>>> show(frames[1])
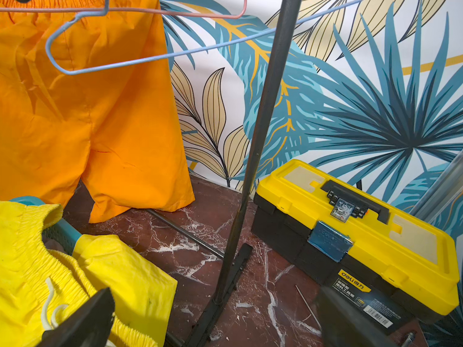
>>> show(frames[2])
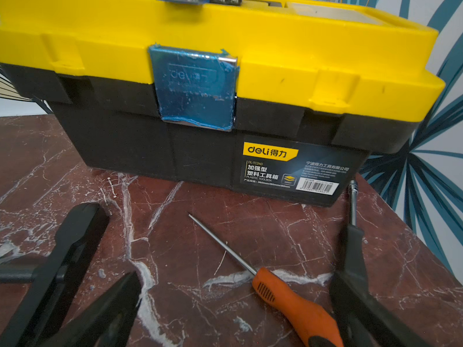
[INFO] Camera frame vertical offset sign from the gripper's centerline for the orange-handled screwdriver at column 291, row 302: down
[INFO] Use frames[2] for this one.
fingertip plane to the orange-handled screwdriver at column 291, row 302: 3.4 cm
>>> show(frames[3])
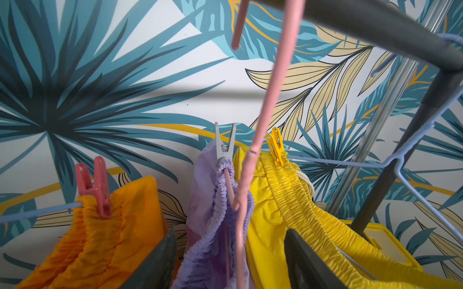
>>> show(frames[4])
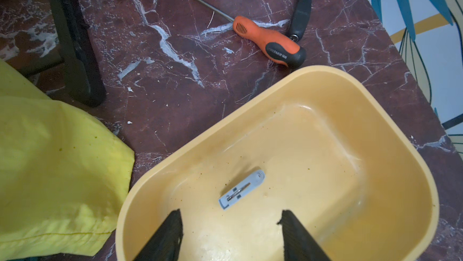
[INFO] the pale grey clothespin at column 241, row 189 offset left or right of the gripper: right 1.1 cm
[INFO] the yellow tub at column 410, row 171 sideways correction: right 15.9 cm
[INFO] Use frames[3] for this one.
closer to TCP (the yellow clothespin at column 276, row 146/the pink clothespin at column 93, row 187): the pink clothespin
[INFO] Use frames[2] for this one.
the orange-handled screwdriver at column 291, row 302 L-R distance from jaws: right 4.6 cm
